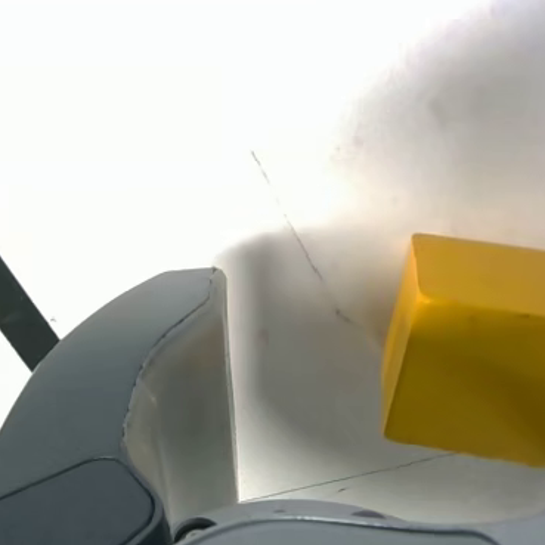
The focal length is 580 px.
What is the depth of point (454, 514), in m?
0.200
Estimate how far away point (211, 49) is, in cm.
14.5
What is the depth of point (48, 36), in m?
0.153
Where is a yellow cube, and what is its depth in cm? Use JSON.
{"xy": [495, 347], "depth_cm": 12.4}
